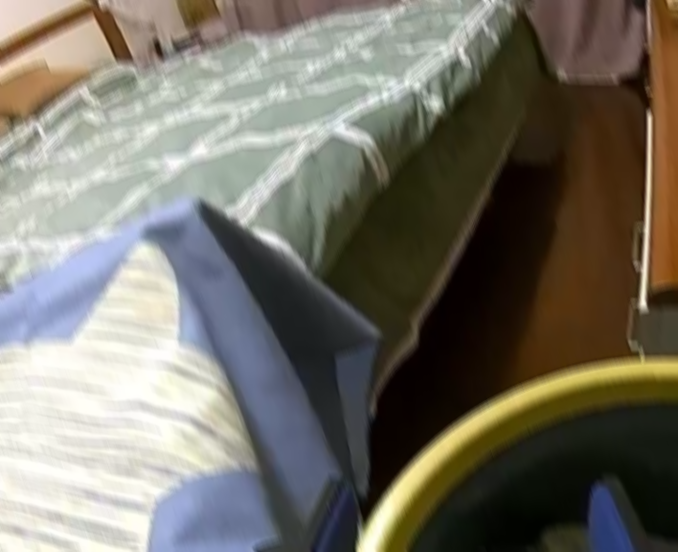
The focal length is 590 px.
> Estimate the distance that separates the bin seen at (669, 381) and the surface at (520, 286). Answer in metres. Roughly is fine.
Looks like 1.3 m.
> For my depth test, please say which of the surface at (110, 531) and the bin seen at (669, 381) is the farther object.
Looks like the bin seen at (669, 381).
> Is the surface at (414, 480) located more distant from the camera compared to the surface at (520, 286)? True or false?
false
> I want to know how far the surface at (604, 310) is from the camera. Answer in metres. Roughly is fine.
Estimated at 1.3 m.
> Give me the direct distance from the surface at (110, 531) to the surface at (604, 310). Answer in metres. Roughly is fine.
Roughly 1.3 m.
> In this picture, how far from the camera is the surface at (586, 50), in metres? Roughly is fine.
Around 2.4 m.
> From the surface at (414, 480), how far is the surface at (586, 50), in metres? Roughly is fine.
I get 2.7 m.
